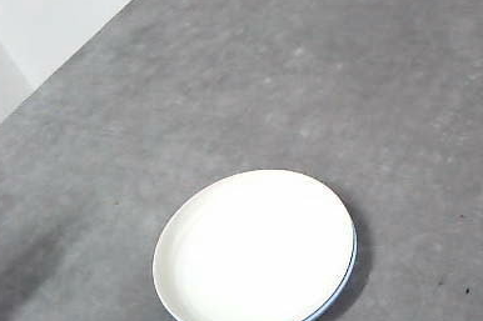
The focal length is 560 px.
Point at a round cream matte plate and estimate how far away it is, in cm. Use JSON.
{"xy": [255, 254], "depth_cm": 57.6}
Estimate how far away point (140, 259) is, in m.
0.629
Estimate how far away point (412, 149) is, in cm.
62.8
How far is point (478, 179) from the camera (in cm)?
57.6
